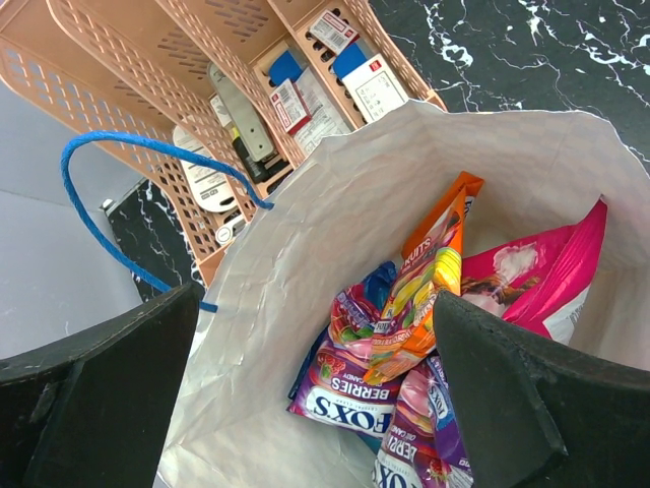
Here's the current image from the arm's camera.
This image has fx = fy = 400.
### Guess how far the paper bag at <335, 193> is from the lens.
0.279 m.

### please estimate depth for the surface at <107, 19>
0.430 m.

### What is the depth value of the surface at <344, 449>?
0.402 m.

